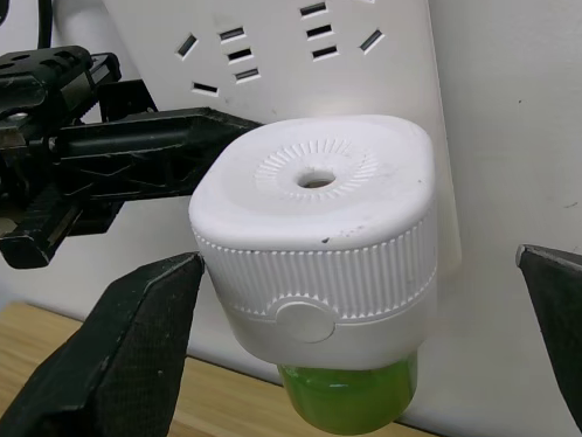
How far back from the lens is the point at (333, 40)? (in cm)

It's about 12.2 cm away.

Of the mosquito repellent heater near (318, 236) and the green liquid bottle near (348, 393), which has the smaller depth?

Going with the mosquito repellent heater.

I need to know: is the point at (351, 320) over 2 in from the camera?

Yes.

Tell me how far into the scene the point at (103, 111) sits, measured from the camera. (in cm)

18.0 cm from the camera.

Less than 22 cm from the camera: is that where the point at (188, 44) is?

Yes.

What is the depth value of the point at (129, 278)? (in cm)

8.2 cm.

